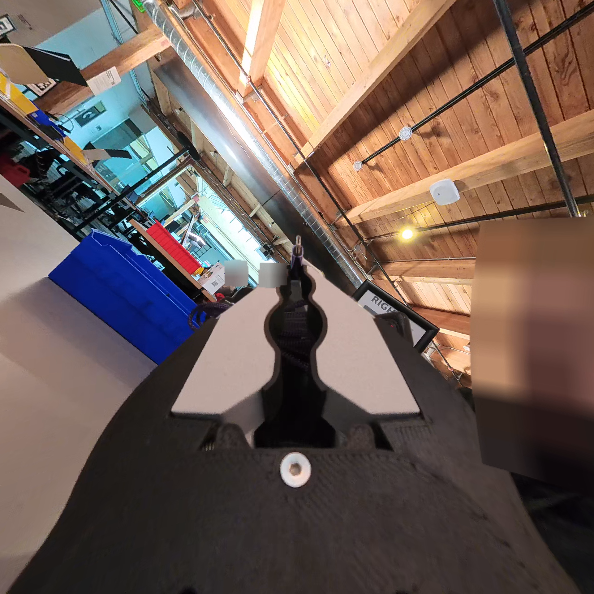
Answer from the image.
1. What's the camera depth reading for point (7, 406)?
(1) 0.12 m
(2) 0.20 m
(2) 0.20 m
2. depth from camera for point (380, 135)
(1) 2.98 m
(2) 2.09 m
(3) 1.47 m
(1) 2.98 m
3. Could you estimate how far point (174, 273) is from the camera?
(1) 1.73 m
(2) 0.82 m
(1) 1.73 m
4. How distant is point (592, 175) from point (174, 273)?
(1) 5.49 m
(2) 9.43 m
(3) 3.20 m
(3) 3.20 m
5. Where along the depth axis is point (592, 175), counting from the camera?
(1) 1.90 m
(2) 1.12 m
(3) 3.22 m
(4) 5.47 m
(1) 1.90 m
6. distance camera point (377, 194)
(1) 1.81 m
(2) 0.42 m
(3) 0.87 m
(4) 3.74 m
(4) 3.74 m
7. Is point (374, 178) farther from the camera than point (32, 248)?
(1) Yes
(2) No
(1) Yes
